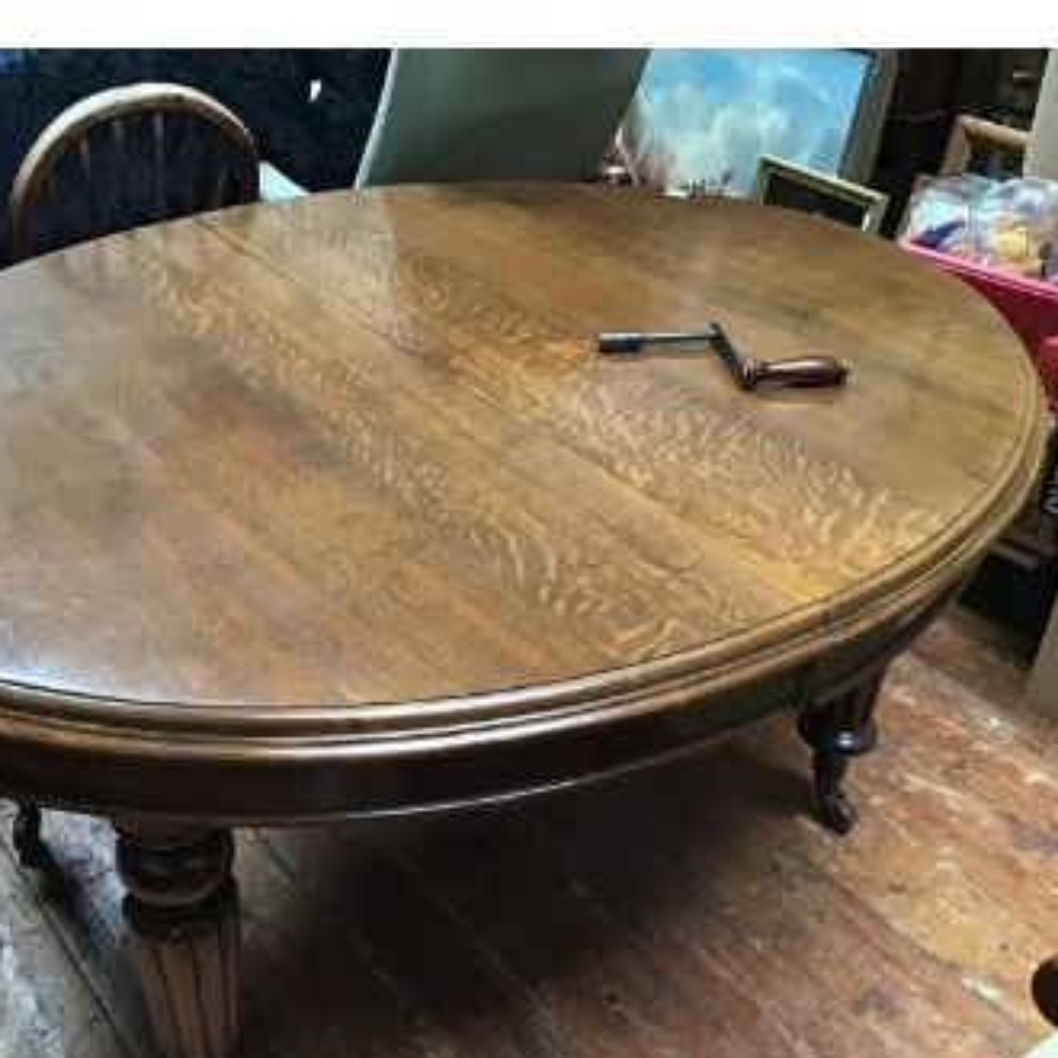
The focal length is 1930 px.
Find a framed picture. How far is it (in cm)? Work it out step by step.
Position in the image: (755, 117)
Opposite edges: (620, 136), (886, 97)
Apparent size = sqrt((886 - 620)**2 + (136 - 97)**2) = 269 px
True size ~ 60.4 cm
Distance = focal length * true size / apparent size = 1930 * 60.4 / 269 = 433.4 cm
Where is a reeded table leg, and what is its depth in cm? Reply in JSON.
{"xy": [187, 969], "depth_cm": 238.9}
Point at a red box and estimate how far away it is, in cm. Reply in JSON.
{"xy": [1017, 299], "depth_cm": 338.1}
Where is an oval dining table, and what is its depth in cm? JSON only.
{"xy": [379, 520], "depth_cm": 228.4}
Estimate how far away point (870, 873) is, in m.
3.029
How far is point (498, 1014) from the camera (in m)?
2.809
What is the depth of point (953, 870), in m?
3.033
